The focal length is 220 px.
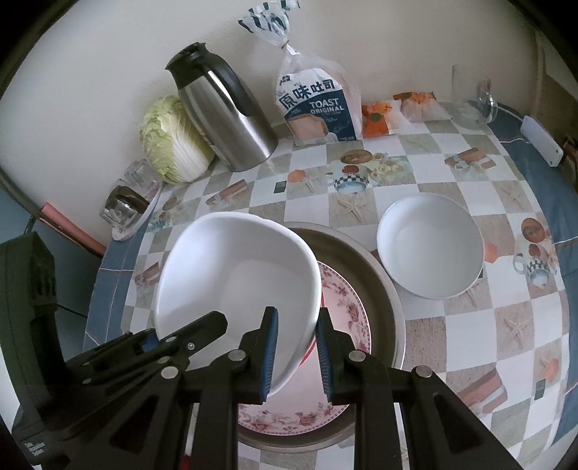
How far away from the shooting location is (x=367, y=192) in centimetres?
29.6

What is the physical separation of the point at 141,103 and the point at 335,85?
0.52 m

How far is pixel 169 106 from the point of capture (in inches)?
12.35

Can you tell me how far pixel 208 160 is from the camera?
45.1 cm

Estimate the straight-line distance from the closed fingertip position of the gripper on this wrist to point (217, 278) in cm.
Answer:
8.0

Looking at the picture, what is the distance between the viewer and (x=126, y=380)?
6.9 centimetres

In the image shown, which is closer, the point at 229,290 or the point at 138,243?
the point at 229,290

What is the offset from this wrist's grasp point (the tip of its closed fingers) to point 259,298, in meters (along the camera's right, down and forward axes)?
(-0.027, -0.002, 0.043)

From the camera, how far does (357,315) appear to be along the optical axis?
0.19 metres

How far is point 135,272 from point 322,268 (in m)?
0.45

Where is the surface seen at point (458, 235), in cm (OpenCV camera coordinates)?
(17.8, -2.0, 19.0)

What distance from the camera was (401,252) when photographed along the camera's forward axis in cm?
21.9

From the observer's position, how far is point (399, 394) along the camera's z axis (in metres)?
0.06

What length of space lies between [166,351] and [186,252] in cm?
7.3

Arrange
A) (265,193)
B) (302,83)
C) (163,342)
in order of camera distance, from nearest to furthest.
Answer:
1. (163,342)
2. (302,83)
3. (265,193)

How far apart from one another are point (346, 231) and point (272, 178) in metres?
0.18

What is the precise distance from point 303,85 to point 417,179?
223 mm

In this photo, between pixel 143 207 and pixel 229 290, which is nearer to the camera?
pixel 229 290

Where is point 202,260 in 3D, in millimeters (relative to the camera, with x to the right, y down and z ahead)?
(-69, 4, 160)

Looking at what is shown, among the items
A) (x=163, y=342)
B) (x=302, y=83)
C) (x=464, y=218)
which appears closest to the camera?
(x=163, y=342)

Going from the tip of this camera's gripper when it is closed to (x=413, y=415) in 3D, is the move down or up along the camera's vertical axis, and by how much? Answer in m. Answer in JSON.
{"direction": "down", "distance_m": 0.018}

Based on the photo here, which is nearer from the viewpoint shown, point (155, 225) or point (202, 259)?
point (202, 259)

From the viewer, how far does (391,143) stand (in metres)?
0.32

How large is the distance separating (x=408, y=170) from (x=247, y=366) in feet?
1.09

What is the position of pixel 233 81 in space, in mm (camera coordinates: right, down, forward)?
(-86, -250, 239)

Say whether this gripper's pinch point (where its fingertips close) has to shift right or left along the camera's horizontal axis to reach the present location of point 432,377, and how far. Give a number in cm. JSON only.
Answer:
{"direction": "right", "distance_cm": 5.0}

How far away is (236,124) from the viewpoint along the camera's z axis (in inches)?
13.45
